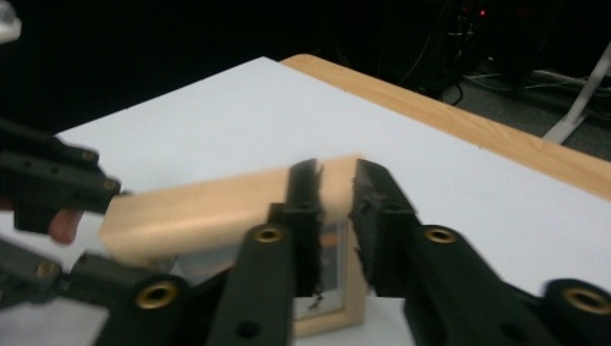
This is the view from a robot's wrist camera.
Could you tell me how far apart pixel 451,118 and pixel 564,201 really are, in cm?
About 18.1 centimetres.
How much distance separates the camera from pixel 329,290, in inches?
About 7.0 inches.
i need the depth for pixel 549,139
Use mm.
About 1346 millimetres.
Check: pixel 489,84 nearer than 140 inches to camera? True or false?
True.
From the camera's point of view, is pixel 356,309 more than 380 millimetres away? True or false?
False.
